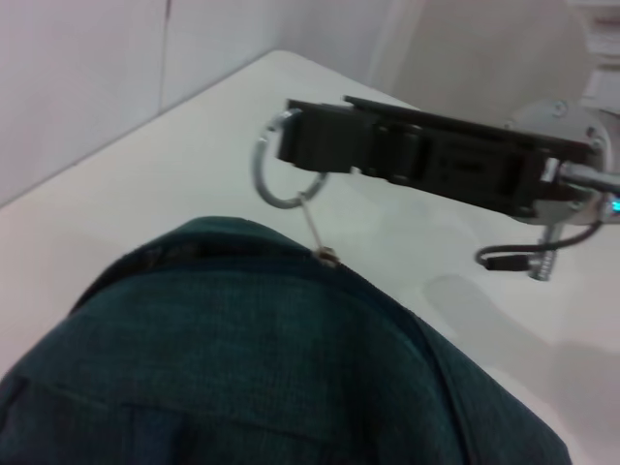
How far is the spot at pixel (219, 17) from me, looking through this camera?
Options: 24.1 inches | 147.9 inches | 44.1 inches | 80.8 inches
24.1 inches
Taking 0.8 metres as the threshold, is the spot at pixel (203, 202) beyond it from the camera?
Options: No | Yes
No
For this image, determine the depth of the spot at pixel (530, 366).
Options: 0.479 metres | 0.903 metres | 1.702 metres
0.479 metres
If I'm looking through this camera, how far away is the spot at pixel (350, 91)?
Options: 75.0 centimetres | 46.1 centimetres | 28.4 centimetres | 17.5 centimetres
75.0 centimetres
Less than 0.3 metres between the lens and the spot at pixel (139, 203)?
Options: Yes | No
No
